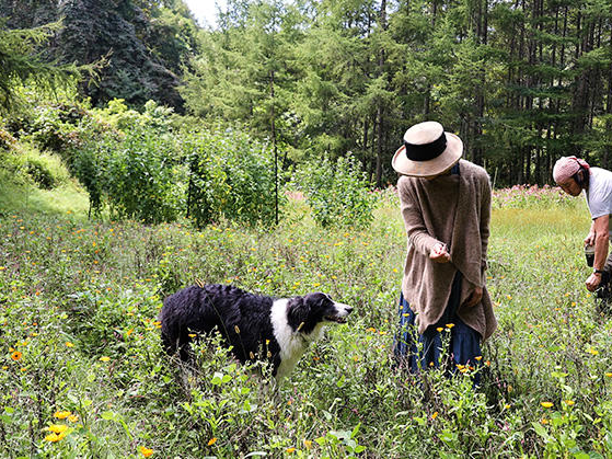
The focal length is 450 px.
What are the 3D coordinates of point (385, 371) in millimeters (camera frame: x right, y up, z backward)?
(456, -801, -2515)

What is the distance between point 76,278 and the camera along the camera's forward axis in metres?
4.61

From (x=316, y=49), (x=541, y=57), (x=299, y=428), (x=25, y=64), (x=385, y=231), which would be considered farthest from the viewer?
(x=541, y=57)

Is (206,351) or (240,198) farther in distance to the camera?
(240,198)

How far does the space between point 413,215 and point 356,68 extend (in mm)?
21426

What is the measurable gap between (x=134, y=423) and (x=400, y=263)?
3593 mm

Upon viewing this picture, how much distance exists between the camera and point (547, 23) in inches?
1010

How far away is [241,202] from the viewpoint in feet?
29.9

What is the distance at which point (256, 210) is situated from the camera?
9.16 meters

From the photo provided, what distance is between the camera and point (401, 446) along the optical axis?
2124 mm

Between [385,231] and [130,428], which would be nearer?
[130,428]

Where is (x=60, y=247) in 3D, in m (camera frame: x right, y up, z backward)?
(-3.02, -0.22, -5.98)

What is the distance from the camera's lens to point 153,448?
7.77ft

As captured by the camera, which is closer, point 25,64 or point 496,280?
point 496,280

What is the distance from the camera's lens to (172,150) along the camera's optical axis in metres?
10.3

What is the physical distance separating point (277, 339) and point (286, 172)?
280 inches

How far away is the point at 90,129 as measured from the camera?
56.4 feet

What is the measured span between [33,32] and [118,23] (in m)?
19.5

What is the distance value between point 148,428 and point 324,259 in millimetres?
3166

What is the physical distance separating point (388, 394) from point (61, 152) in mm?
17808

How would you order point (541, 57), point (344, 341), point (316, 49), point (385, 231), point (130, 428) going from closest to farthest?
point (130, 428)
point (344, 341)
point (385, 231)
point (316, 49)
point (541, 57)

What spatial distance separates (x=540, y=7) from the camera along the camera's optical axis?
24704 millimetres

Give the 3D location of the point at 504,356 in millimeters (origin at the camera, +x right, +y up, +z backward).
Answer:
(1304, -835, -2853)
